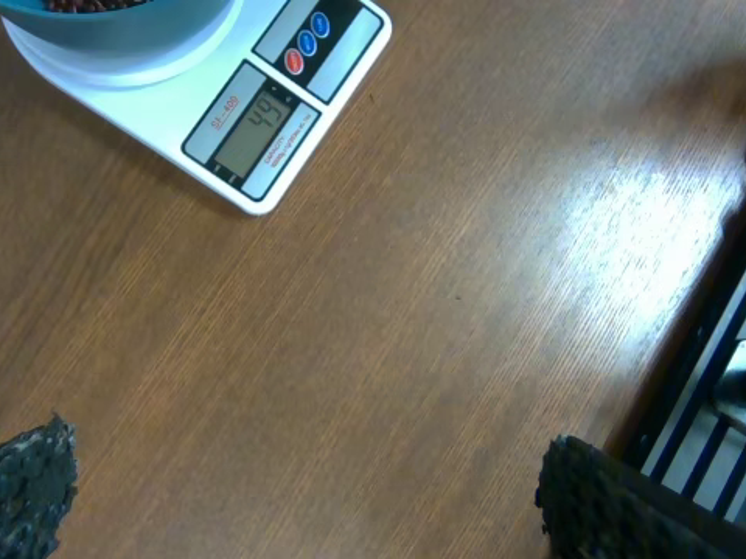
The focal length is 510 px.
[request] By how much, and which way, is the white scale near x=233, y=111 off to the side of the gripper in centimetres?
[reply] left by 4.8
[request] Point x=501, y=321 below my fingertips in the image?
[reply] no
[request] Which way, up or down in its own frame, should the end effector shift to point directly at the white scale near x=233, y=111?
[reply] up
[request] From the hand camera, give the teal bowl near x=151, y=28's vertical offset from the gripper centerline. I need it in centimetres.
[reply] up by 7.5
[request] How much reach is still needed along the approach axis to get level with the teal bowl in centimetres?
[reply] 19.8
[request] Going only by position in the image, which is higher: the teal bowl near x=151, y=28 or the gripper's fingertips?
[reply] the teal bowl near x=151, y=28
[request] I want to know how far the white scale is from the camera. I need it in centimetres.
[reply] 29.6
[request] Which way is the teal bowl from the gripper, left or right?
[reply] left
